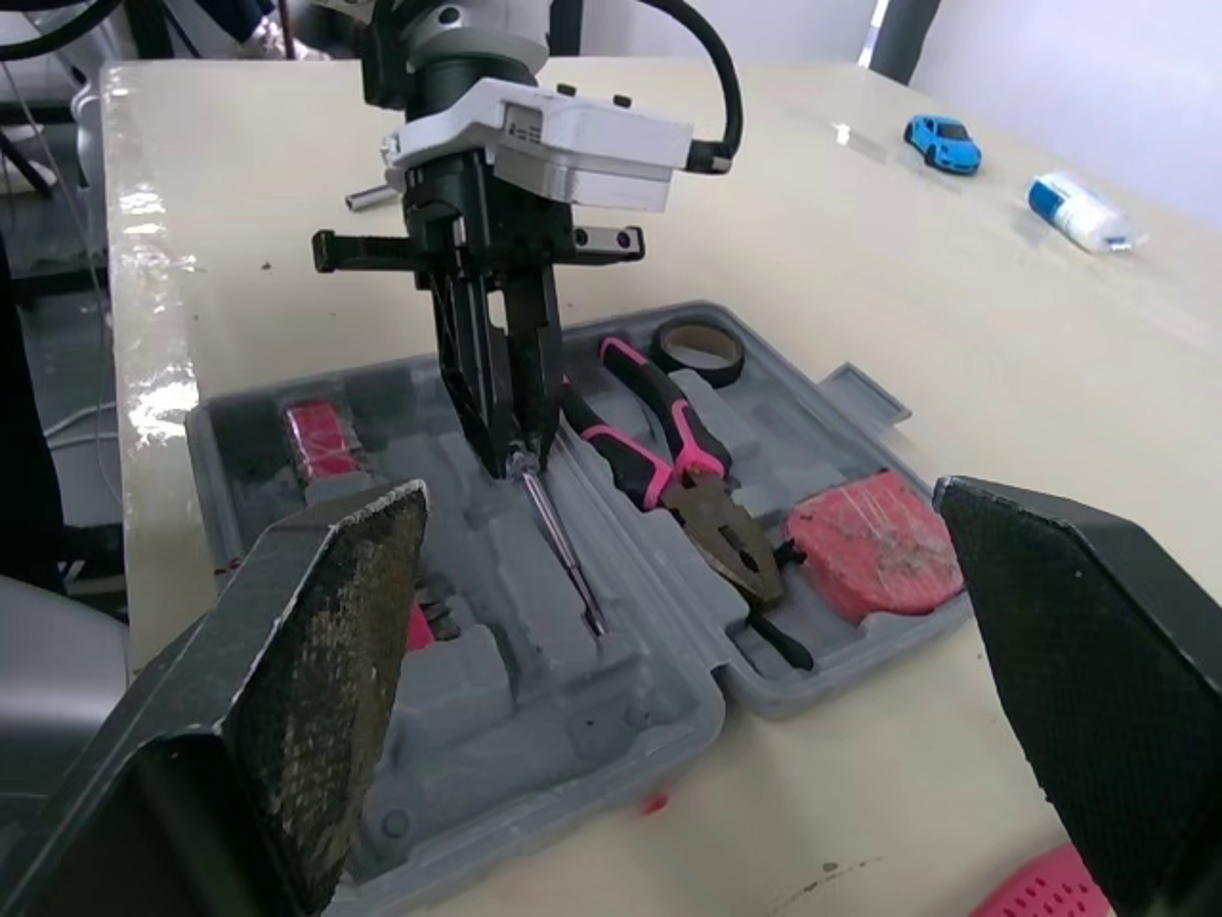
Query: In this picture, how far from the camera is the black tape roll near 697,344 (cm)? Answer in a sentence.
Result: The black tape roll near 697,344 is at a depth of 35.4cm.
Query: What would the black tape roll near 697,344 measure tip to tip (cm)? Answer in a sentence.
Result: From one end to the other, the black tape roll near 697,344 is roughly 4.3cm.
